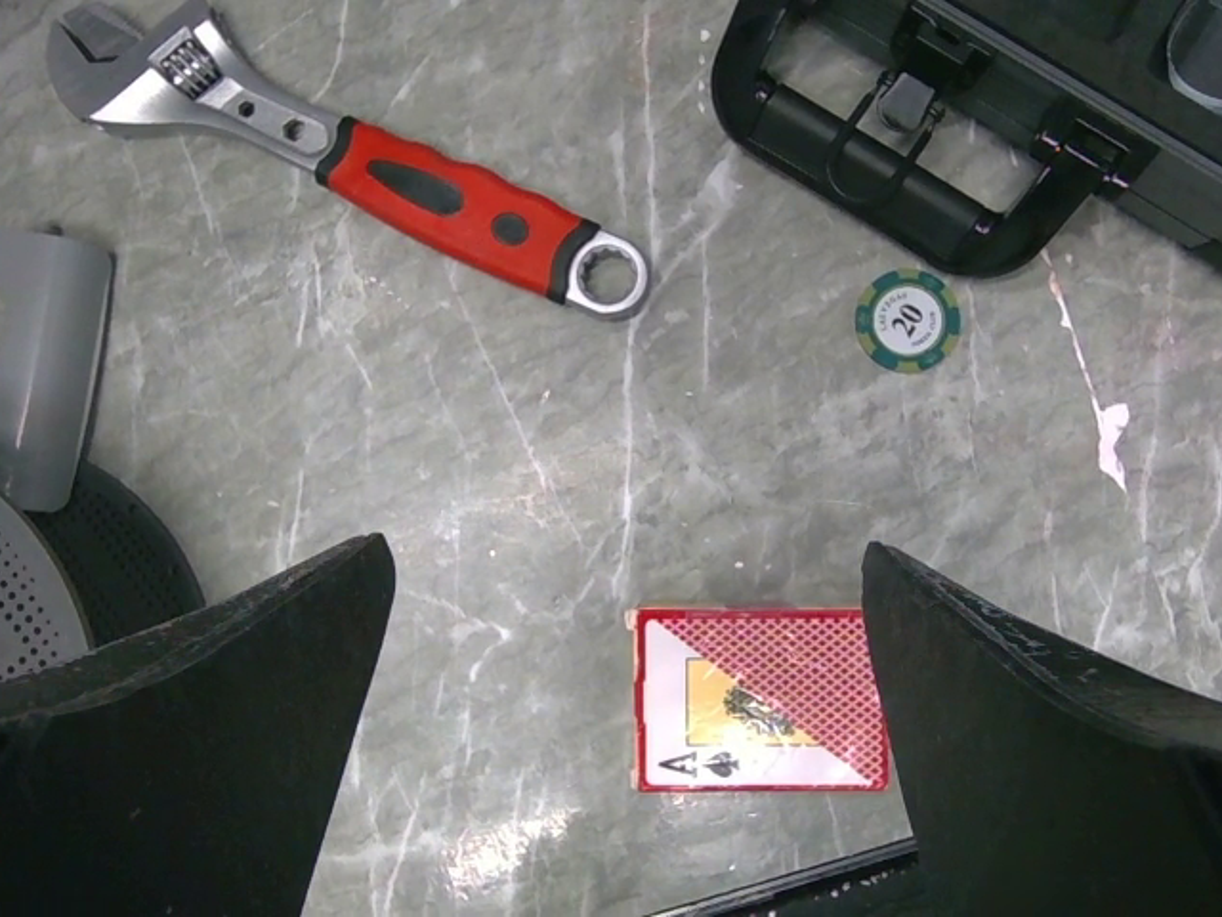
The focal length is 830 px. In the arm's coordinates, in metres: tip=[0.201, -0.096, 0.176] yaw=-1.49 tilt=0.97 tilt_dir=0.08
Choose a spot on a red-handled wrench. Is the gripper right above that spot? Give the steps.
Red-handled wrench: pixel (161, 81)
Going straight down, the gripper lands at: (642, 545)
Gap right in the image ≈ -0.189 m
Gap up in the image ≈ 0.177 m
Image right, in the arm's axes = (cos(yaw), sin(yaw)) = (cos(-1.49), sin(-1.49)) = (0.081, -0.997)
Image up, in the arm's axes = (-sin(yaw), cos(yaw)) = (0.997, 0.081)
Move = gap right * image right + gap up * image up = -0.189 * (0.081, -0.997) + 0.177 * (0.997, 0.081) = (0.161, 0.203) m
Target = tip + move = (0.201, -0.096) + (0.161, 0.203) = (0.362, 0.107) m
Distance to move = sqrt(0.161^2 + 0.203^2) = 0.259 m
Lined up (within 0.02 m)? 0.259 >= 0.02, so no
